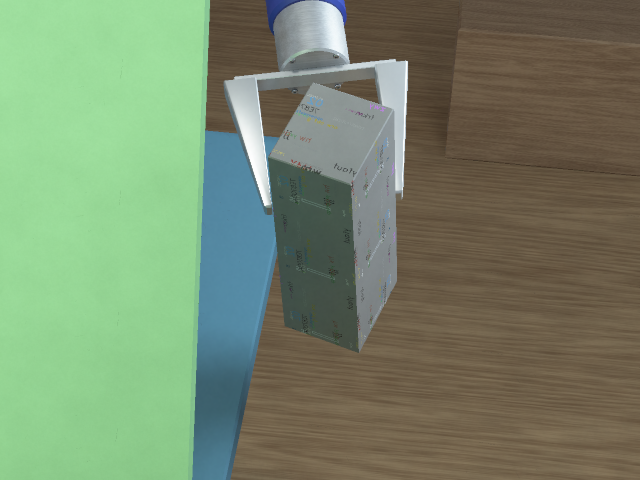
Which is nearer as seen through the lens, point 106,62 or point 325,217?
point 106,62

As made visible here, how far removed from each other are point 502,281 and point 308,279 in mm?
1835

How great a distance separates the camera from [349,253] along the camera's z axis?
1436 mm

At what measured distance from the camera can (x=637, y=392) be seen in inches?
119.65

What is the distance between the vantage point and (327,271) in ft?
4.815

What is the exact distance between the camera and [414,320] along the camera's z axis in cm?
317.6

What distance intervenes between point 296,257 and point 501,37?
2.117 metres

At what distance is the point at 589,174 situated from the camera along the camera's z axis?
11.943ft

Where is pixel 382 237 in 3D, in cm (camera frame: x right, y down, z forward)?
(4.6, -0.2, 149.2)

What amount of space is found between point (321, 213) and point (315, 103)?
77 mm

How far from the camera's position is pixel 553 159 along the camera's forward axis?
363.9 centimetres

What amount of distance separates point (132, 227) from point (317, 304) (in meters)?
0.517

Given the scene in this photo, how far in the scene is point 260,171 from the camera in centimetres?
150.4

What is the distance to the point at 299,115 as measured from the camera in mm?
1406

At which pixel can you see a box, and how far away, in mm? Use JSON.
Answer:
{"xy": [335, 215], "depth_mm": 1406}

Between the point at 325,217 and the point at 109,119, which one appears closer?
the point at 109,119

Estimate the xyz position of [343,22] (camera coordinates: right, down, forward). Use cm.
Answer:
(1.9, -17.3, 160.3)

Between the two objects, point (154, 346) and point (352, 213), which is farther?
point (352, 213)
